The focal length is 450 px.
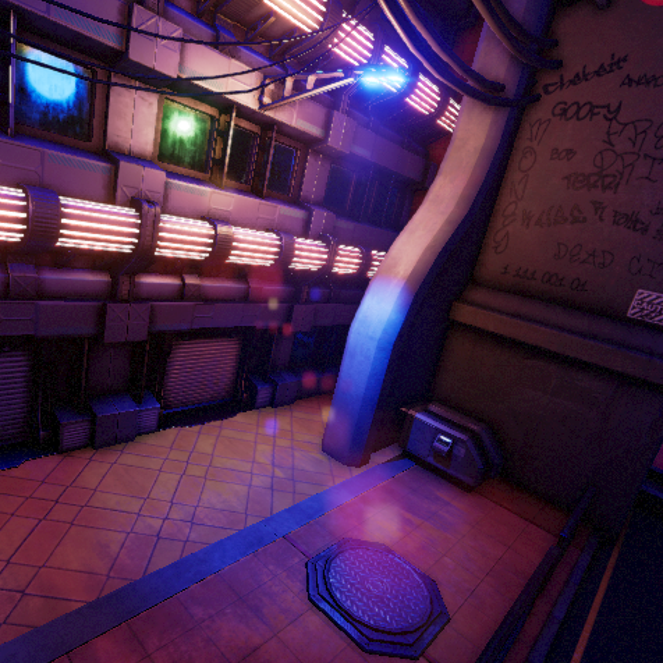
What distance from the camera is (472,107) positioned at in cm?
1052

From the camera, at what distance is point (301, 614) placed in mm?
5973

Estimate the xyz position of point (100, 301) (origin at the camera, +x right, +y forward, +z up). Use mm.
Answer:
(-4211, 7825, 528)

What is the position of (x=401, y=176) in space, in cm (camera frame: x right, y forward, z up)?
(208, 1405, 469)

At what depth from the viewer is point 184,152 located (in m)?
8.98

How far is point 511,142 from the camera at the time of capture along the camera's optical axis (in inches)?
453

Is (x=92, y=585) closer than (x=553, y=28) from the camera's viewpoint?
Yes

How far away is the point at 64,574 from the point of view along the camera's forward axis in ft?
18.3

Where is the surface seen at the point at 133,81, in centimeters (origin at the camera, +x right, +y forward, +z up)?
(-342, 757, 425)

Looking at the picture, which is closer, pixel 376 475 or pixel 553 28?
pixel 376 475

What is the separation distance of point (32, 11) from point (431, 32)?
5902 millimetres

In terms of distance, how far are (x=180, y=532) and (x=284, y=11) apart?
9.51 meters

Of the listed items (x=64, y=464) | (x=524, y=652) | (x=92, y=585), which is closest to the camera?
(x=92, y=585)

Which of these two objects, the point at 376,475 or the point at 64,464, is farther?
the point at 376,475

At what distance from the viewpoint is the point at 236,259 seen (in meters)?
9.41

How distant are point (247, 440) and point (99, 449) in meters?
3.19

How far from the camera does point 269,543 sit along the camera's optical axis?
7.14 m

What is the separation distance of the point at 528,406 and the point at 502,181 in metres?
5.64

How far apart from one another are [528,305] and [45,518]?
433 inches

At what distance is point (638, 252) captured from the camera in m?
10.2

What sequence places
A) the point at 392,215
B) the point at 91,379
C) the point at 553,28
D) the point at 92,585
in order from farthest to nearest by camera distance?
1. the point at 392,215
2. the point at 553,28
3. the point at 91,379
4. the point at 92,585

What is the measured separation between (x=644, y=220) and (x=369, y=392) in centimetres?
682

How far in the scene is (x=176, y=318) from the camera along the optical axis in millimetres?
9152
